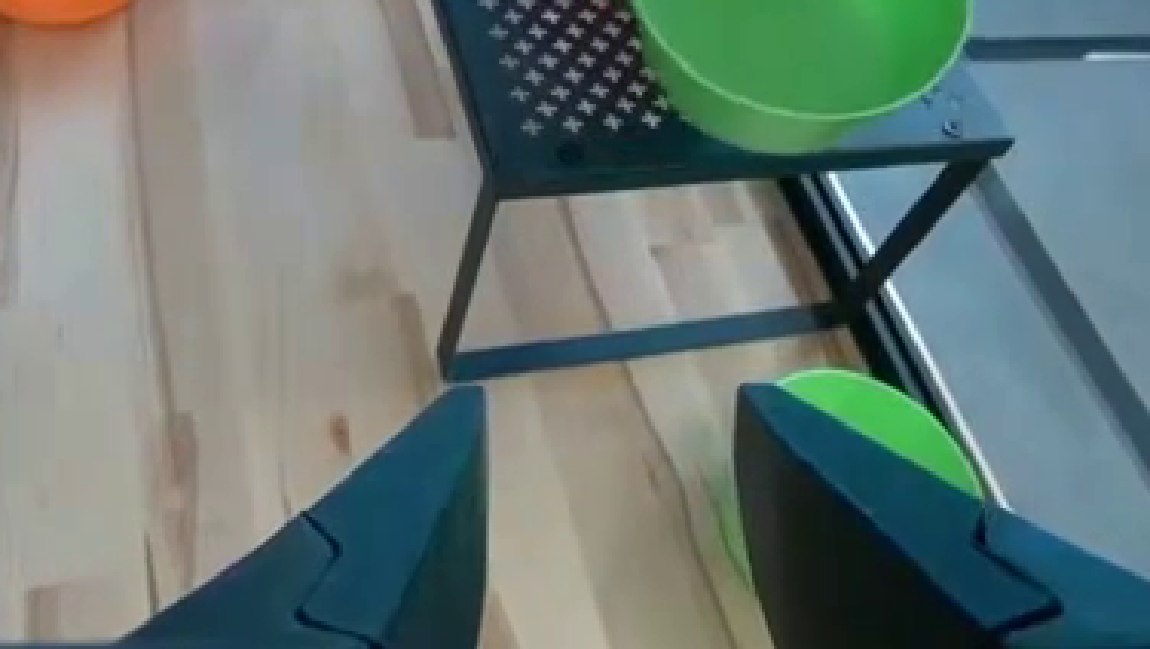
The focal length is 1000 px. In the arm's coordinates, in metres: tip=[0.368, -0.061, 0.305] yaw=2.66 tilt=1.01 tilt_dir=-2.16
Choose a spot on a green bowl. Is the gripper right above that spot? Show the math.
Green bowl: pixel (799, 29)
Spot straight below the gripper: below the picture
Error right in the picture ~ 0.115 m
Error up in the picture ~ 0.253 m
Picture right, in the arm's axes = (cos(yaw), sin(yaw)) = (cos(2.66), sin(2.66)) = (-0.886, 0.463)
Picture up, in the arm's axes = (-sin(yaw), cos(yaw)) = (-0.463, -0.886)
Move = error right * picture right + error up * picture up = 0.115 * (-0.886, 0.463) + 0.253 * (-0.463, -0.886) = (-0.219, -0.171) m
New position = tip + move = (0.368, -0.061) + (-0.219, -0.171) = (0.149, -0.232) m
Distance to move = sqrt((-0.219)**2 + (-0.171)**2) = 0.278 m
Lined up (within 0.02 m)? 0.278 >= 0.02, so no
